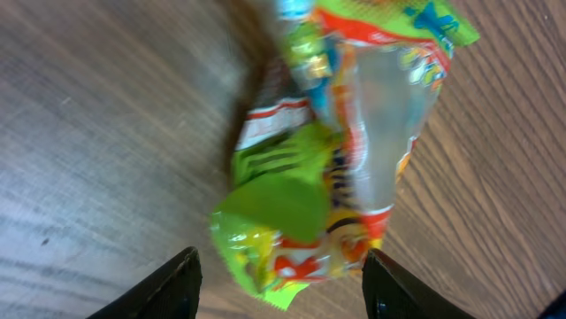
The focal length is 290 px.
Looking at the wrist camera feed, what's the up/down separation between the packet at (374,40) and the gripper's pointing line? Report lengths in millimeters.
up by 67 millimeters

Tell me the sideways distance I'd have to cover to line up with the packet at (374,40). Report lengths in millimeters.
right by 34 millimeters

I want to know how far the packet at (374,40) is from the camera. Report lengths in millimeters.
approx. 103 millimeters

